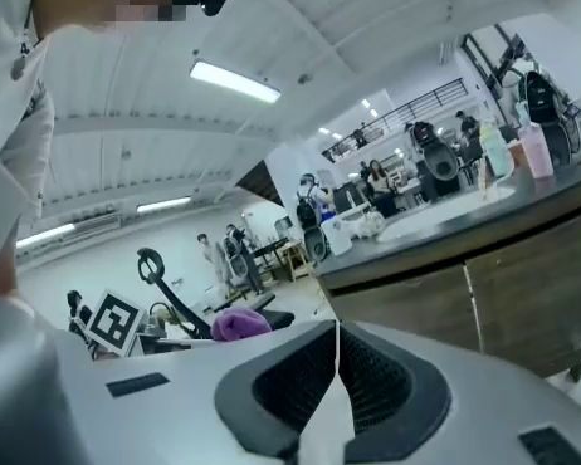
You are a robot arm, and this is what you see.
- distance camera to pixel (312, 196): 2.37 meters
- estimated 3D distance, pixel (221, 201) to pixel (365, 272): 5.61 meters
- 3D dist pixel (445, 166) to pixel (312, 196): 1.62 meters
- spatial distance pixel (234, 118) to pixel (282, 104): 0.81 meters
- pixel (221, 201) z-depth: 5.53 meters
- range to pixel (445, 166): 1.55 meters
